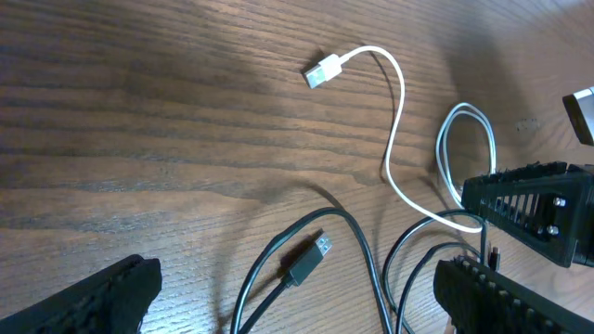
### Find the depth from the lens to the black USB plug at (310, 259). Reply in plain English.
7.7 inches.

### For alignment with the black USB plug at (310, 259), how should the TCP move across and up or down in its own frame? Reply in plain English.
You'd move 0.3 inches right and 2.7 inches down.

